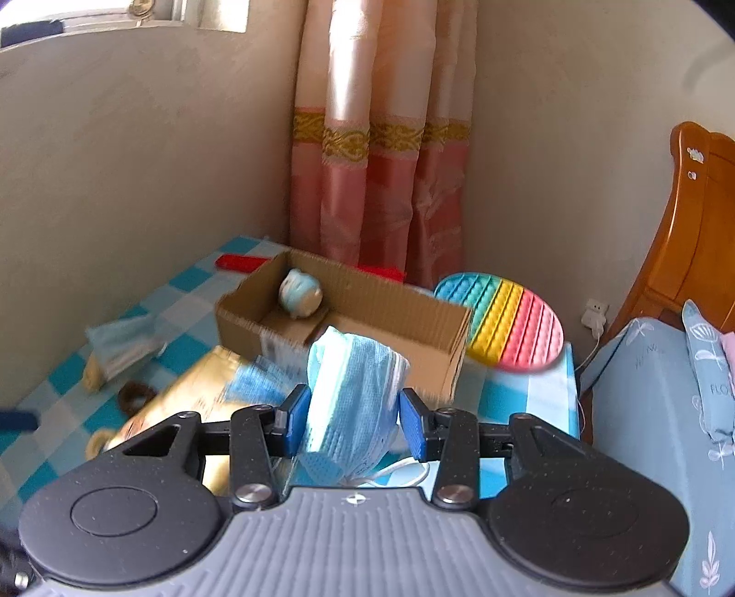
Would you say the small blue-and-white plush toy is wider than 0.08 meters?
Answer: no
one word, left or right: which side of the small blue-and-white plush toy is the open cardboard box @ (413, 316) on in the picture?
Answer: right
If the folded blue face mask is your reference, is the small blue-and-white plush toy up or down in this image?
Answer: up
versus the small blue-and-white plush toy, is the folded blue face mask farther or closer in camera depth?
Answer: closer
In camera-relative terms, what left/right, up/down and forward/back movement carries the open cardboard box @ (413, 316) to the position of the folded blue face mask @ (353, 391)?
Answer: 0.062 meters to the left; 0.027 meters down; 0.245 meters back
